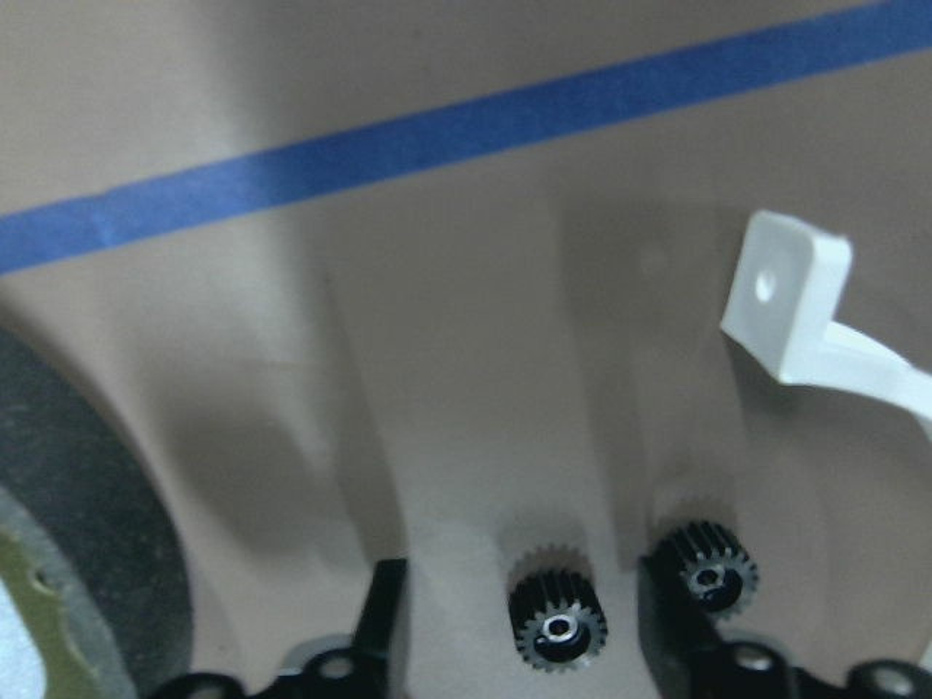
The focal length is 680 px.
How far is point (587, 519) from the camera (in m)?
0.155
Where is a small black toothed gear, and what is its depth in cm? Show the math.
Pixel: (717, 568)
Edge pixels: (680, 528), (746, 604)
Apparent span = √((746 − 680)² + (604 − 528)²) = 101 px
True span ≈ 2.2 cm
Distance from the camera = focal length × true span ÷ apparent span = 680 × 2.2 ÷ 101 = 14.8 cm
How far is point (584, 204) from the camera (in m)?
0.129
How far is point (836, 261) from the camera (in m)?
0.110
